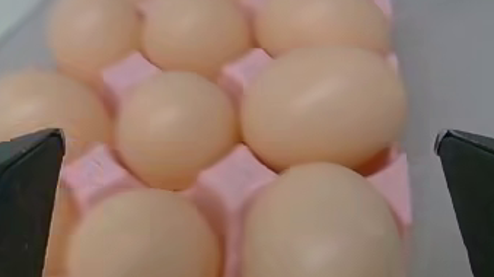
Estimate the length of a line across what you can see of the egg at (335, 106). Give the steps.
Real span ≈ 4.9 cm
Opposite edges: (240, 110), (405, 104)
Apparent span = √((405 − 240)² + (110 − 104)²) = 165 px
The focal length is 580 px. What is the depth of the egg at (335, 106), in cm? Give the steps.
Distance from the camera = focal length × real span ÷ apparent span = 580 × 4.9 ÷ 165 = 17.2 cm
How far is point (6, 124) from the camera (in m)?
0.19
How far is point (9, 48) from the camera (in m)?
0.31
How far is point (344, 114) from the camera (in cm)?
16.1
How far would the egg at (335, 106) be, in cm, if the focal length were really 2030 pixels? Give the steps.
Distance from the camera = focal length × real span ÷ apparent span = 2030 × 4.9 ÷ 165 = 60.3 cm
